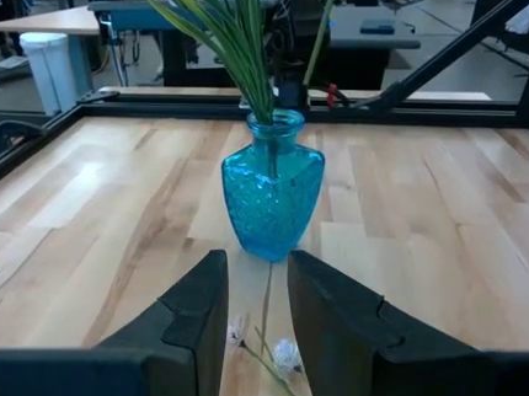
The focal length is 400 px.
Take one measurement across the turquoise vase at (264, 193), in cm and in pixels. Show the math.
Physical size ≈ 12.6 cm
Endpoints: (243, 247), (297, 113)
Apparent size = √((297 - 243)² + (247 - 113)²) = 144 px
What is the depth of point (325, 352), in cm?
7.8
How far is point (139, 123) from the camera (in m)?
0.666
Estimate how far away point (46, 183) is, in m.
0.502
